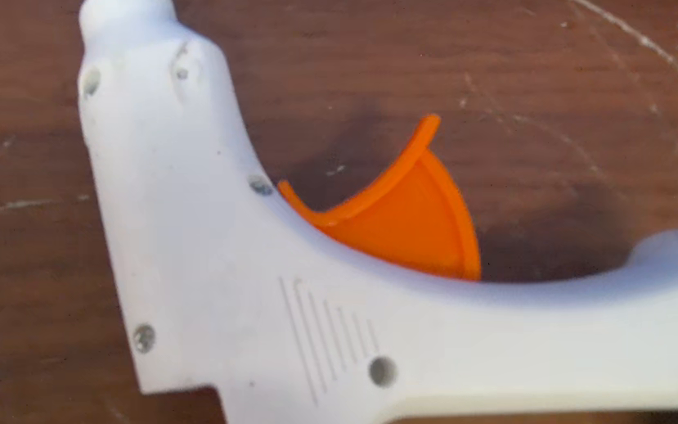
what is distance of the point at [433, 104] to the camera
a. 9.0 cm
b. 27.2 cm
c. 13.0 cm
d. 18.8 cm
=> c
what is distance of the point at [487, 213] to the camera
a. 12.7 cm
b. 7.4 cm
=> a
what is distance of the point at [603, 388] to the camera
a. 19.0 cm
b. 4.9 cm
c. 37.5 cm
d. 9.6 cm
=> d
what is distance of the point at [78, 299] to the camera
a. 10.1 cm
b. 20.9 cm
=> a
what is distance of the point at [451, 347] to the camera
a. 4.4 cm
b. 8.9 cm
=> b
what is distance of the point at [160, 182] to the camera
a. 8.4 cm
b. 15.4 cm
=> a
